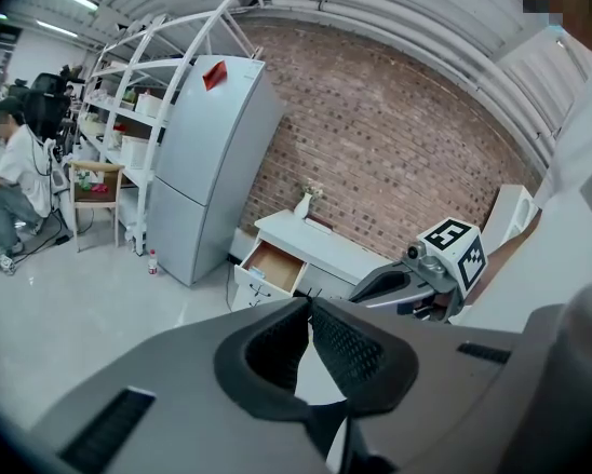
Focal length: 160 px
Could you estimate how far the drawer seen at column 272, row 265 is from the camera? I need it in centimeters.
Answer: 107.9
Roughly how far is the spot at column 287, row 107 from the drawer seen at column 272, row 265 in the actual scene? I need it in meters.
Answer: 1.389
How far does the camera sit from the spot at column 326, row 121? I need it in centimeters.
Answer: 122.5
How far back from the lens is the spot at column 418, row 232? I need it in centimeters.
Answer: 132.3
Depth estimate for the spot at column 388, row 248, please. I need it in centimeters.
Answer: 142.9
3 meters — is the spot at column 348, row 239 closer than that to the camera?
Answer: Yes
